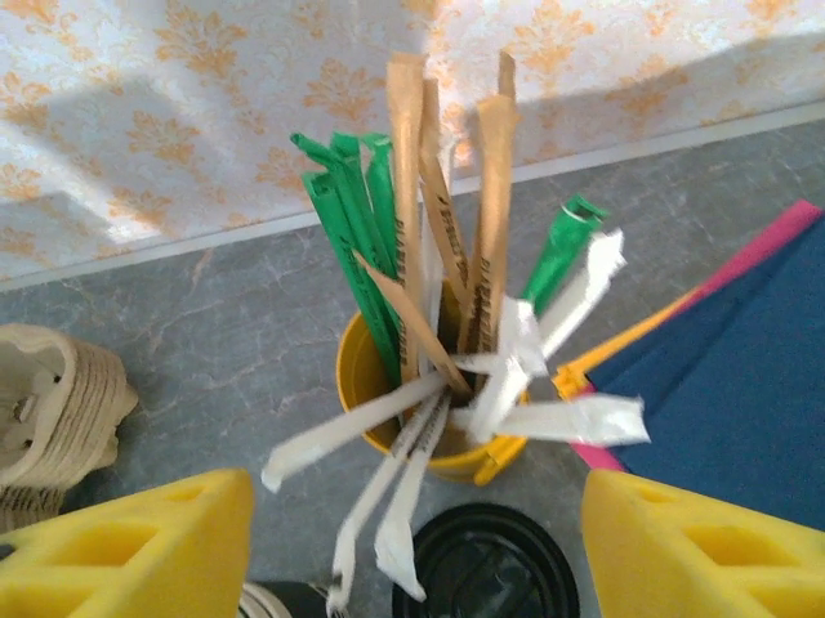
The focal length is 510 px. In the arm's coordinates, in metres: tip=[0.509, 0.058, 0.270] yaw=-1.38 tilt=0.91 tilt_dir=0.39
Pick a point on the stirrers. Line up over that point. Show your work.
Stirrers: at (440, 256)
Where the gripper would land: (507, 522)
Offset right in the image: about -0.014 m
Offset up in the image: about 0.110 m
Image right, in the arm's axes = (cos(yaw), sin(yaw)) = (cos(-1.38), sin(-1.38)) = (0.190, -0.982)
Image up, in the arm's axes = (-sin(yaw), cos(yaw)) = (0.982, 0.190)
Move = offset right * image right + offset up * image up = -0.014 * (0.190, -0.982) + 0.110 * (0.982, 0.190) = (0.105, 0.035) m
Target = tip + move = (0.509, 0.058) + (0.105, 0.035) = (0.614, 0.093) m
Length of the move = sqrt(0.105^2 + 0.035^2) = 0.111 m
Already lined up (within 0.02 m)? 0.111 >= 0.02, so no
